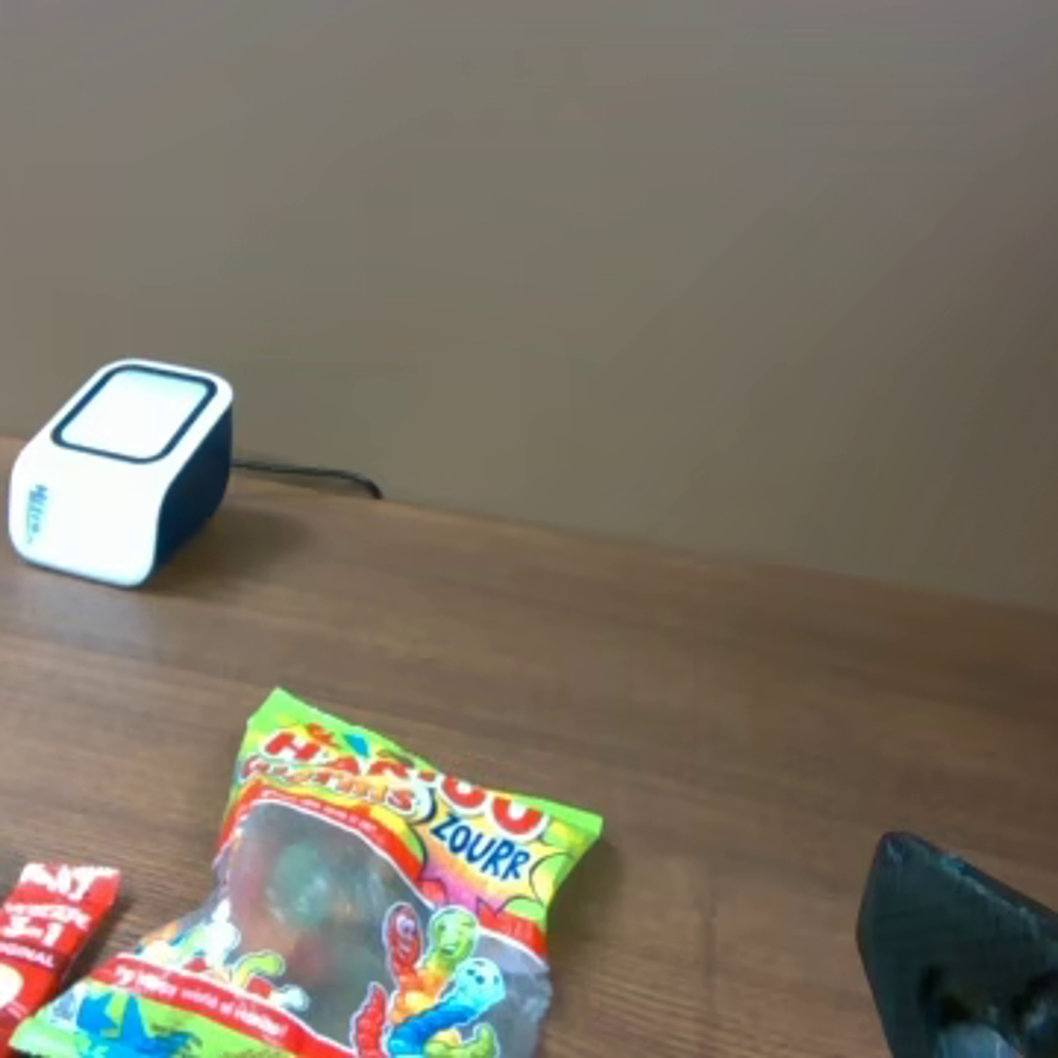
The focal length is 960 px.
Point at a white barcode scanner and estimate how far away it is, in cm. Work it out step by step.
Position in the image: (121, 471)
Edge pixels: (23, 451), (225, 491)
Size in the image = √((225 - 23)² + (491 - 451)²) = 206 px
Actual size ≈ 11.3 cm
Distance = focal length × actual size / size in the image = 960 × 11.3 / 206 = 52.7 cm
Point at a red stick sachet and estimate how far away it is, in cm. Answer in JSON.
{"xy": [63, 897], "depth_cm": 30.6}
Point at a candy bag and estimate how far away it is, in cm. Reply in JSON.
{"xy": [362, 953], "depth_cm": 27.6}
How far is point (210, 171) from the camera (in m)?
0.584
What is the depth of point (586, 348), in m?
0.586
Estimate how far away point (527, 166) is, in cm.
54.7
